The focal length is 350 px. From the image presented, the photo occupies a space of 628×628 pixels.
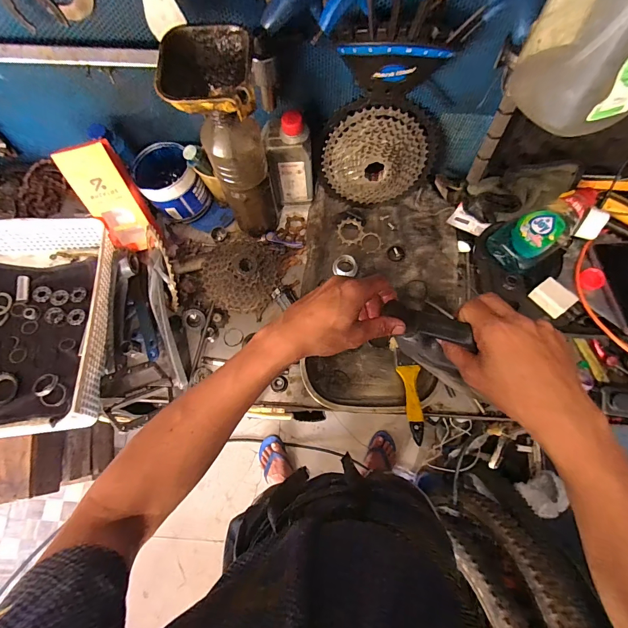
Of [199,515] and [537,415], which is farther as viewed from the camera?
[199,515]

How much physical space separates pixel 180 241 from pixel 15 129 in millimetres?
318

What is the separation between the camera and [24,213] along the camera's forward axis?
0.66 metres

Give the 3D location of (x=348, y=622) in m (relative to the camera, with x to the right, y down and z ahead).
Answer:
(0.023, 0.206, 0.232)

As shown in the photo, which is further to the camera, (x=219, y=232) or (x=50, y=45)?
(x=219, y=232)

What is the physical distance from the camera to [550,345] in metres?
0.30

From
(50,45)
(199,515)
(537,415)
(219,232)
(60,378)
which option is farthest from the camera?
(199,515)

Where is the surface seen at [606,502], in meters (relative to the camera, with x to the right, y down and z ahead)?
(0.227, 0.146, 0.269)

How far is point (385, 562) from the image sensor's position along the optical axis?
30.8 centimetres

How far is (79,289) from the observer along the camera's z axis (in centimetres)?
59.4

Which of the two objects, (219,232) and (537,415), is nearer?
(537,415)

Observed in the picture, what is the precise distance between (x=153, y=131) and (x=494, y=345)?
0.59 meters

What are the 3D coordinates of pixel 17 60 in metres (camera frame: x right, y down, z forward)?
(-0.372, -0.319, 0.435)

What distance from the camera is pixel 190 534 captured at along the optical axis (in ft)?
4.05

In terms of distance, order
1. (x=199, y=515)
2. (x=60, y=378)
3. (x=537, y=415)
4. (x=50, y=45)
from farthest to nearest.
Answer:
(x=199, y=515), (x=60, y=378), (x=50, y=45), (x=537, y=415)

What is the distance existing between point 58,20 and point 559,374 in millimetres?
630

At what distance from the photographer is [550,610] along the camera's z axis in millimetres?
674

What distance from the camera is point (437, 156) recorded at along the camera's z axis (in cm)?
58.8

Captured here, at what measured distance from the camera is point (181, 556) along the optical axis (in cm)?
121.0

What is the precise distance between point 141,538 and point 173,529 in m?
1.10

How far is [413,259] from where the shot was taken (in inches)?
24.49

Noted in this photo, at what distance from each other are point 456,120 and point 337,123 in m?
0.18

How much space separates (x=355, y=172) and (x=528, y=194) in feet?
0.86
